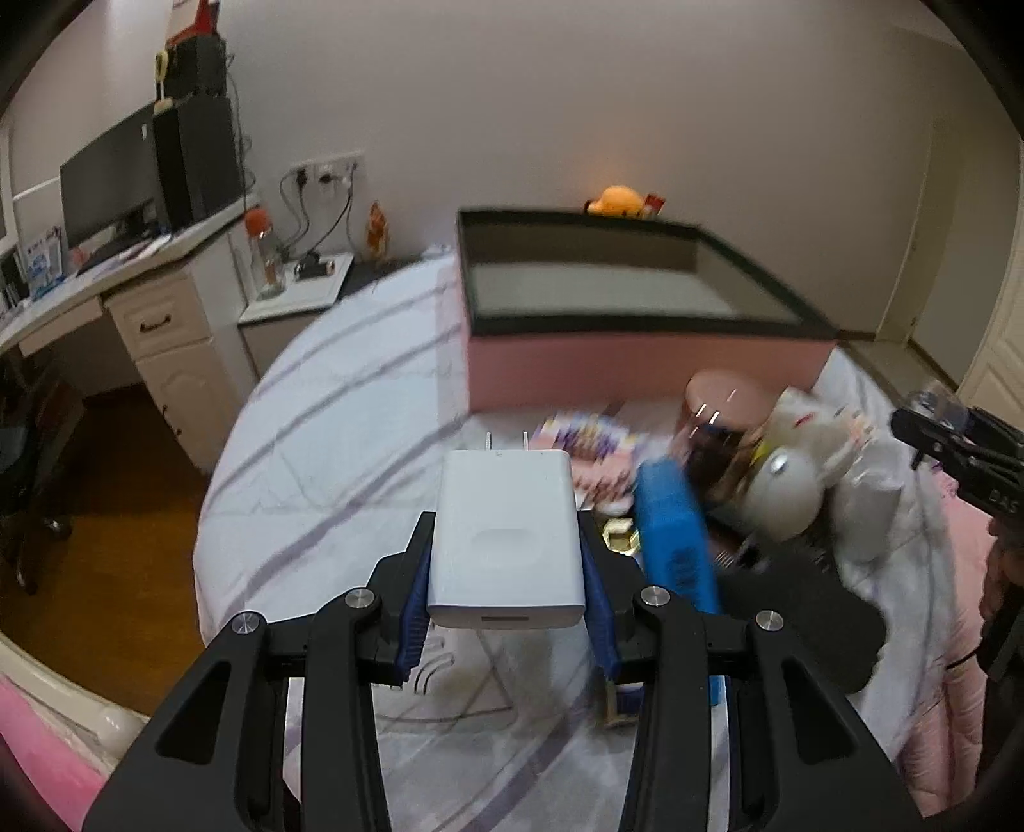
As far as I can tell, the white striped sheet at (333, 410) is 8.4 inches from the camera.
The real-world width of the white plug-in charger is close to 1.5 inches.
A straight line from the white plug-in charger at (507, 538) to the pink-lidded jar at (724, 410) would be 4.7 inches long.
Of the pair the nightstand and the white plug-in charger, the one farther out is the nightstand.
